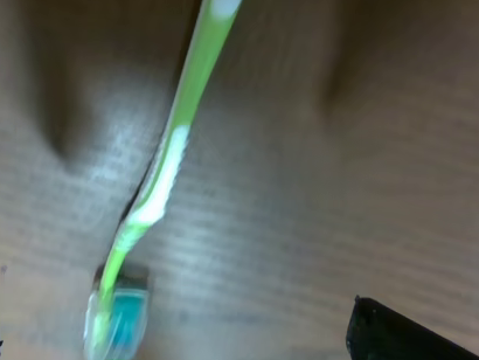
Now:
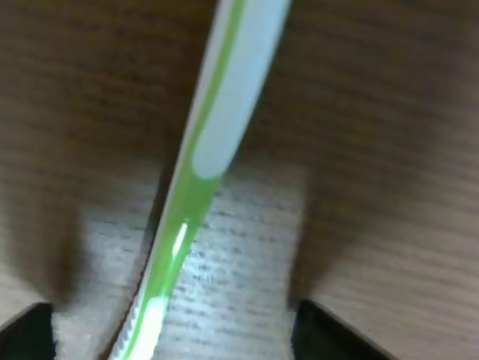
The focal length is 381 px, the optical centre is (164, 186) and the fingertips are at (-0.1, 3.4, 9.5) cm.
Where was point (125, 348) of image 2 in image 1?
[151, 180]
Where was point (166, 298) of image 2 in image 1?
[187, 128]
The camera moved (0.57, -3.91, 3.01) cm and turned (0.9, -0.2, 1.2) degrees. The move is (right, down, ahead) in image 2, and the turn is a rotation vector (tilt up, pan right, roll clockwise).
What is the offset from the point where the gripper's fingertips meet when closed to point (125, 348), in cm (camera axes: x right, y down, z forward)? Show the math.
In image 1: (151, 180)
Lens distortion: small
Without the rotation = (151, 180) rotated by (-0.9, 0.2, -1.2) degrees = (152, 186)
Shift in y = 186 − 348 = -162 px
Pixels from centre = 186 − 186 = 0 px
Depth = (focal length × move down − pixels from centre × move ahead) ÷ shift = (381 × (-3.91) − 0 × 3.01) ÷ (-162) = (-1489.71 − 0) ÷ (-162) = -1489.71 ÷ (-162) = 9.2 cm
Right of the camera = (x − centre x) × depth ÷ focal length = (125 − 164) × 9.2 ÷ 381 = -0.9 cm
Down from the camera = (y − centre y) × depth ÷ focal length = (348 − 186) × 9.2 ÷ 381 = 3.9 cm
Offset = (right, down, depth) − fingertips = (-0.9, 3.9, 9.2) − (-0.1, 3.4, 9.5) = (-0.8, 0.5, -0.3) cm
Between the fingers? yes
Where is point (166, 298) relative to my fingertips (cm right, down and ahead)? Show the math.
In image 1: (187, 128)
Lens distortion: small
Without the rotation = (187, 128) rotated by (-0.9, 0.2, -1.2) degrees = (187, 134)
Shift in y = 134 − 298 = -164 px
Pixels from centre = 134 − 186 = -52 px
Depth = (focal length × move down − pixels from centre × move ahead) ÷ shift = (381 × (-3.91) − (-52) × 3.01) ÷ (-164) = (-1489.71 − (-156.52)) ÷ (-164) = -1333.19 ÷ (-164) = 8.1 cm
Right of the camera = (x − centre x) × depth ÷ focal length = (166 − 164) × 8.1 ÷ 381 = 0.0 cm
Down from the camera = (y − centre y) × depth ÷ focal length = (298 − 186) × 8.1 ÷ 381 = 2.4 cm
Offset = (right, down, depth) − fingertips = (0.0, 2.4, 8.1) − (-0.1, 3.4, 9.5) = (0.1, -1.0, -1.4) cm
Between the fingers? maybe
